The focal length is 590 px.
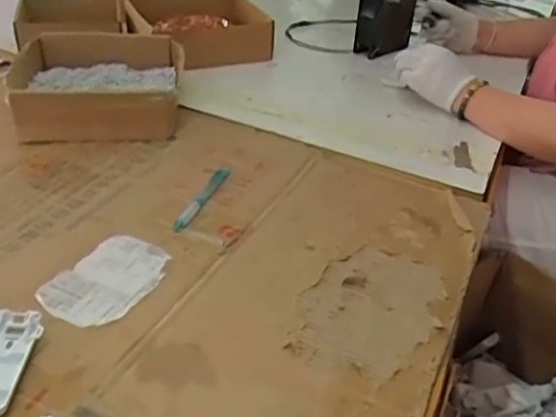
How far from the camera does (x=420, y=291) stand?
58.0 cm

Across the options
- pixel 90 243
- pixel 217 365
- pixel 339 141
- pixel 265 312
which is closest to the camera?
pixel 217 365

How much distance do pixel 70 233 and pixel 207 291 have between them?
0.570 feet

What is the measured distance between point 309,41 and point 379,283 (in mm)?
591

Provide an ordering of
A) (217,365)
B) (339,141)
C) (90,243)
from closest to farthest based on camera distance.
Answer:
(217,365)
(90,243)
(339,141)

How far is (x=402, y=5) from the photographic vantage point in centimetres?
99.1

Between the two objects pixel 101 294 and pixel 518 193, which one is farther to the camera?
pixel 518 193

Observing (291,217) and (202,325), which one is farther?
(291,217)

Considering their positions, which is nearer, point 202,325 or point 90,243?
point 202,325

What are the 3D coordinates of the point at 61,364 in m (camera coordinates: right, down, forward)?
(-0.173, 0.124, 0.486)

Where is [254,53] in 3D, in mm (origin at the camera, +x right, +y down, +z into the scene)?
(-39, -257, 977)

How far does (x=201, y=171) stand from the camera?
2.342ft

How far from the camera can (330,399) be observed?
18.43 inches

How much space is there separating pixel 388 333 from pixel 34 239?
1.170 ft

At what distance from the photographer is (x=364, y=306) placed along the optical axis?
0.556 m

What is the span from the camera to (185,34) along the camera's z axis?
3.159ft

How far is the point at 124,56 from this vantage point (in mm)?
876

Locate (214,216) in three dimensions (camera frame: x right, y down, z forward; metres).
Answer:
(-0.068, 0.008, 0.648)

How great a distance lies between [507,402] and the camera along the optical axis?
0.778 meters

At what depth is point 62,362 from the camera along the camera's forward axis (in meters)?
0.487

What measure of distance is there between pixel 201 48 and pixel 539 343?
690mm

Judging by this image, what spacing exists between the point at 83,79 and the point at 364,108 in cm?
40.1

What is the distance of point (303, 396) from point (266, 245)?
18.4cm
